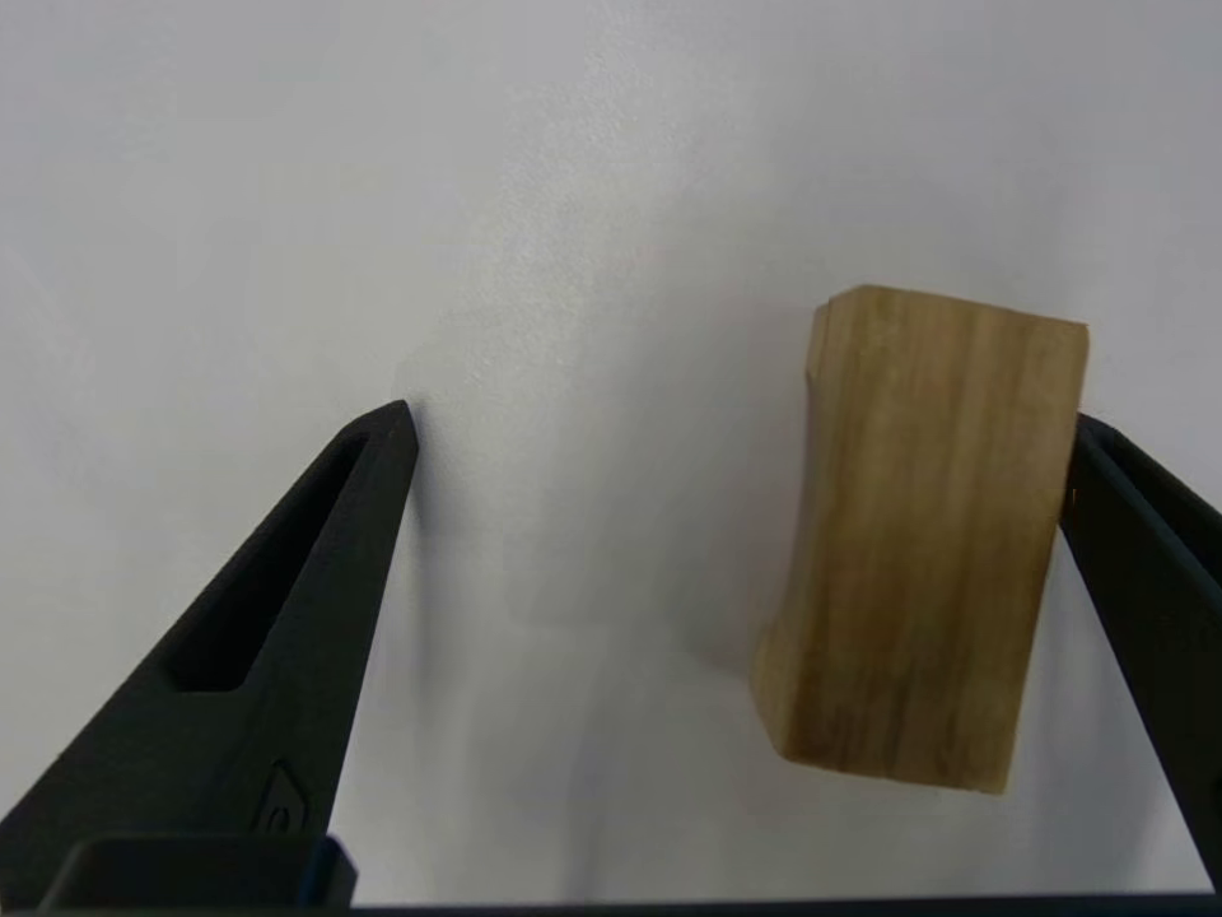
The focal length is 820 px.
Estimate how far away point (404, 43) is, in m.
0.11
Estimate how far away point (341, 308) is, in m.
0.11
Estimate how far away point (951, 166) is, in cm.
11.7
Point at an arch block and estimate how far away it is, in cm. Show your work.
Location: (927, 535)
Endpoints: (875, 778), (959, 300)
Size in the image = sqrt((959 - 875)^2 + (778 - 300)^2) = 485 px
Physical size ≈ 5.8 cm
Depth = focal length * physical size / size in the image = 820 * 5.8 / 485 = 9.8 cm
